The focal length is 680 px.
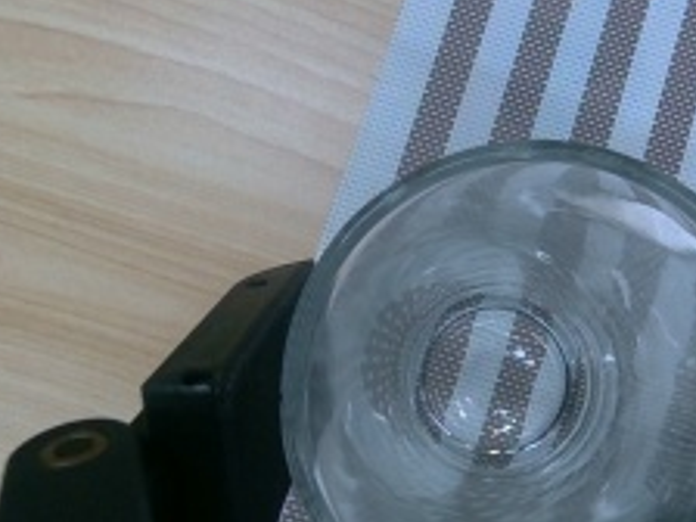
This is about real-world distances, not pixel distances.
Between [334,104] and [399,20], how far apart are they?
0.107 feet

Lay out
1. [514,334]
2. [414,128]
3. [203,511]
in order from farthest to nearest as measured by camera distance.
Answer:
[414,128] → [514,334] → [203,511]

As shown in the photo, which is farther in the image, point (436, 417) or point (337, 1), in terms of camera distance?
point (337, 1)

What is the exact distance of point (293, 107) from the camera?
0.206 m

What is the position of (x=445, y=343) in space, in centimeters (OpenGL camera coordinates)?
(2.7, -2.2, -18.0)

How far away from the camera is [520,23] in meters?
0.201

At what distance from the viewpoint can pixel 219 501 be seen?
0.075 m

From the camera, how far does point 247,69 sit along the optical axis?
0.688ft

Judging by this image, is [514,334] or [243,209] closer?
[514,334]

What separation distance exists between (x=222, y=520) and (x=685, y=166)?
170 mm

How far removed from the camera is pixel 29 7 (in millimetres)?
221

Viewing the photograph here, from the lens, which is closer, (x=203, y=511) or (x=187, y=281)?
(x=203, y=511)

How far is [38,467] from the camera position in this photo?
6.9 centimetres

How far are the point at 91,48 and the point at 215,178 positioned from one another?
0.055 m

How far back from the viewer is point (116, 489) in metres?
0.065

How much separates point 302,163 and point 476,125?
0.052 metres

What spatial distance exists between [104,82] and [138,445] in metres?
0.167

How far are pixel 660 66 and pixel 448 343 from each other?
0.349ft

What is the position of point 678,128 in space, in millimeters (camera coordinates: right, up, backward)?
(99, 40, -190)

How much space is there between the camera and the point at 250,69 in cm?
21.0

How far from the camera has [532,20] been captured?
0.659 feet

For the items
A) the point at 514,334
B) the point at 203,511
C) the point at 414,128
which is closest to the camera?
the point at 203,511

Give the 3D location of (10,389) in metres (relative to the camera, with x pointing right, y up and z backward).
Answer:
(-0.093, -0.036, -0.205)
